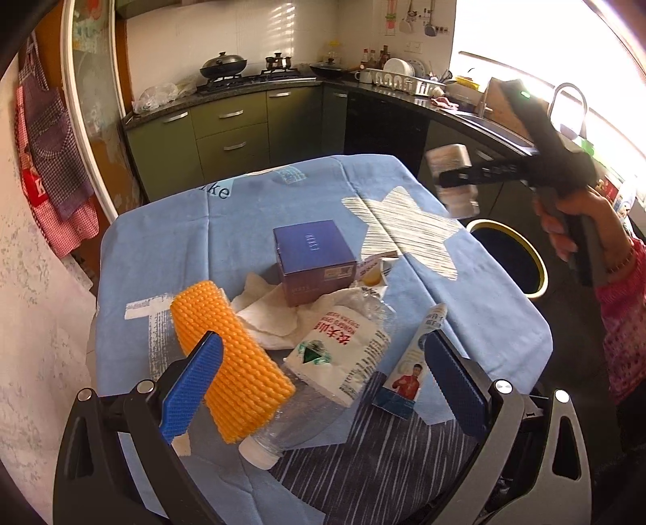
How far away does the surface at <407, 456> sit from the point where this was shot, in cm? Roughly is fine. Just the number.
17
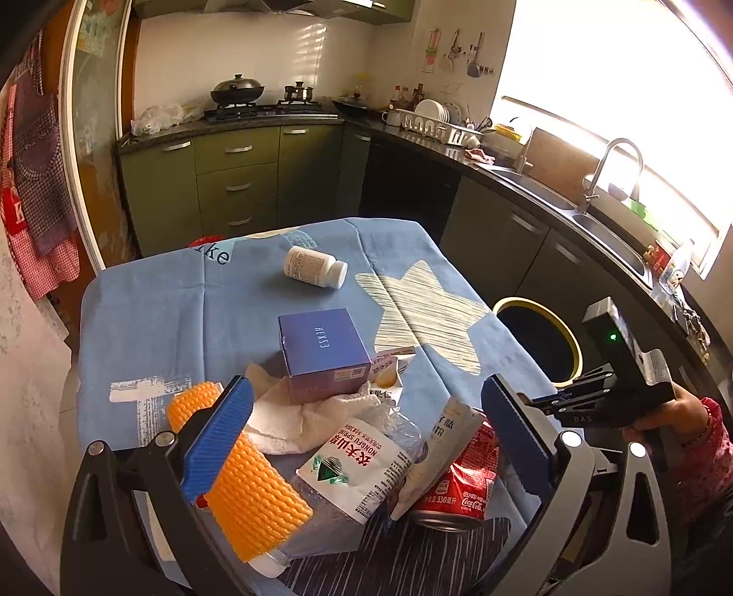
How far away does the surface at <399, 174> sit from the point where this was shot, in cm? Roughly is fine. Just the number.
122
